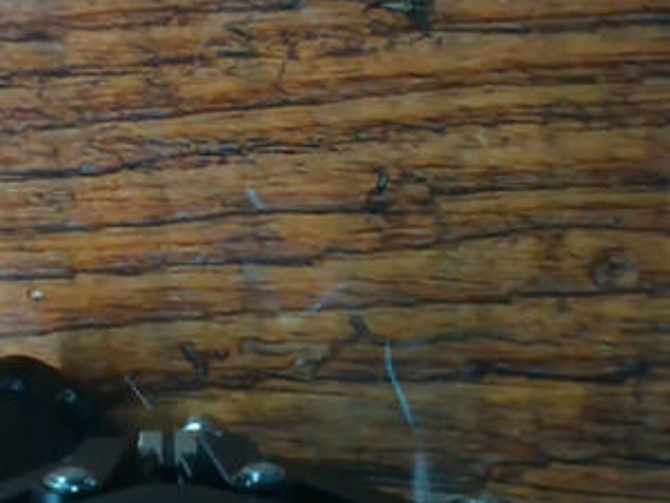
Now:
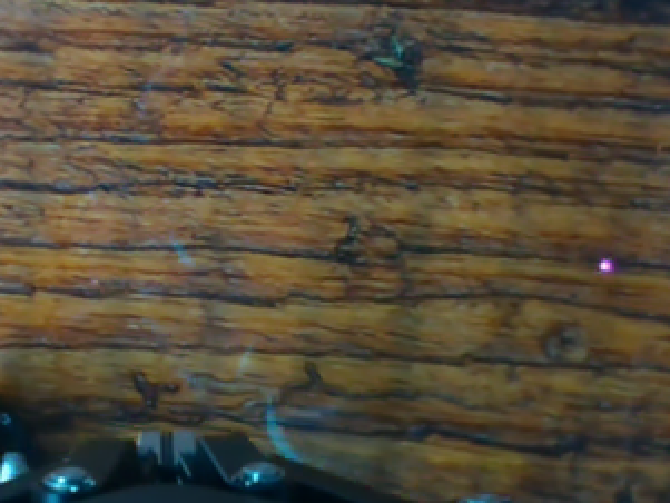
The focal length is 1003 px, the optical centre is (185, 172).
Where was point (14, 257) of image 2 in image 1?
[51, 243]
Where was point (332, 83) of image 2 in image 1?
[344, 35]
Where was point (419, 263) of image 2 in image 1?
[454, 205]
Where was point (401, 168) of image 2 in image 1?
[425, 111]
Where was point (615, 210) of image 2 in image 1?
[652, 128]
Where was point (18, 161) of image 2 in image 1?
[43, 149]
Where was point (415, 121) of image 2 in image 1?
[432, 63]
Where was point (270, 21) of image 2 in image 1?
out of view
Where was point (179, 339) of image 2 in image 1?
[222, 306]
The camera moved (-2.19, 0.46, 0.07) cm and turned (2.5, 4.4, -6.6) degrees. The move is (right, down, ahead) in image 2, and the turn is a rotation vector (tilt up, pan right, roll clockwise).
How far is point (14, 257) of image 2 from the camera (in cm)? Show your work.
Match in image 1: (51, 243)
Lens distortion: small
With the camera's turn undone = (51, 243) rotated by (-2.5, -4.4, 6.6) degrees = (-39, 268)
Disparity in x = -39 - 14 = -53 px
Pixels from centre = -39 - 185 = -224 px
Depth = (focal length * move right - pixels from centre * move ahead) / disparity = (1003 * (-2.19) - (-224) * 0.07) / (-53) = (-2196.57 - (-15.68)) / (-53) = -2180.89 / (-53) = 41.1 cm
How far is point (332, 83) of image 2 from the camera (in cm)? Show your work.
Match in image 1: (344, 35)
Lens distortion: small
With the camera's turn undone = (344, 35) rotated by (-2.5, -4.4, 6.6) degrees = (277, 95)
Disparity in x = 277 - 332 = -55 px
Pixels from centre = 277 - 185 = 92 px
Depth = (focal length * move right - pixels from centre * move ahead) / disparity = (1003 * (-2.19) - 92 * 0.07) / (-55) = (-2196.57 - 6.44) / (-55) = -2203.01 / (-55) = 40.1 cm
